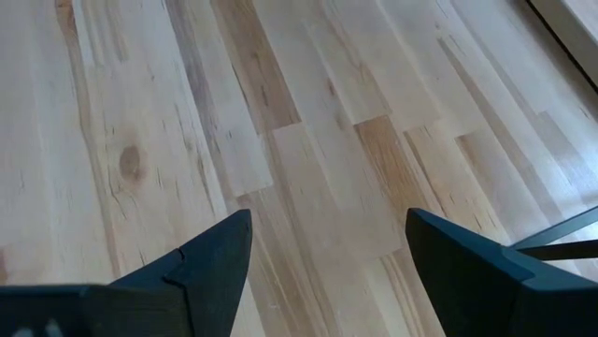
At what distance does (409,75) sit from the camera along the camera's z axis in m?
0.312

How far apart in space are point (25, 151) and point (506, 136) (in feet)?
1.440

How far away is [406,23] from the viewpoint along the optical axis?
33.5 centimetres

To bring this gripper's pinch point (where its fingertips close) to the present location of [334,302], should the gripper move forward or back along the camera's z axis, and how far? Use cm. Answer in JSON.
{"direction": "forward", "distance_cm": 12.6}

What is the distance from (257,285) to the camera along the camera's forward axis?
233 mm

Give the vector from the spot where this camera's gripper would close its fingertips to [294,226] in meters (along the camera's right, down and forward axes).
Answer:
(-0.018, 0.028, 0.142)

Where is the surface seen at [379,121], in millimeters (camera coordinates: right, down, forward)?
(74, -46, 291)

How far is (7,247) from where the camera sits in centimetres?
22.5

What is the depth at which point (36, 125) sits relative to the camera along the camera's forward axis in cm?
25.7

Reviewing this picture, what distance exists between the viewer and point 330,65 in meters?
0.307

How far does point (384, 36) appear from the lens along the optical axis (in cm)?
32.6

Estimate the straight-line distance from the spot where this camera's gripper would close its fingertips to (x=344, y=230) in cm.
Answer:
15.0

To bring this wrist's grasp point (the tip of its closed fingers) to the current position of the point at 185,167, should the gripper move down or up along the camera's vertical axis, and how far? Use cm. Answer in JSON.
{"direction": "up", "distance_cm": 2.1}

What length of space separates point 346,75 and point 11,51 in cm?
31.5

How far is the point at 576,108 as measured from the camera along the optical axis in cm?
32.0

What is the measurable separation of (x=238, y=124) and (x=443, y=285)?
0.228m

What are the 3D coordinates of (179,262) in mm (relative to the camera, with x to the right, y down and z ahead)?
(-28, 21, 67)

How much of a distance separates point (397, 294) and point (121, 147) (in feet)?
0.859

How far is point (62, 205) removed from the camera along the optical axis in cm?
23.8

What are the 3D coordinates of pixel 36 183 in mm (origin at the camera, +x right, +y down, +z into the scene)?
(-216, 11, 242)

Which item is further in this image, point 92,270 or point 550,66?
point 550,66

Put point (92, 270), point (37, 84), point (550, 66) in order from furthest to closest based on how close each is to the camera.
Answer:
point (550, 66) → point (37, 84) → point (92, 270)

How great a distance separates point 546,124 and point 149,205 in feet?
1.277

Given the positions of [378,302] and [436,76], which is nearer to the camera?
[378,302]

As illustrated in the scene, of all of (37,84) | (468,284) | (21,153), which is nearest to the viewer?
(468,284)

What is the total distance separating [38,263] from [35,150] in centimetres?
9.5

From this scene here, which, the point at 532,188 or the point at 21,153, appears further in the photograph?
the point at 532,188
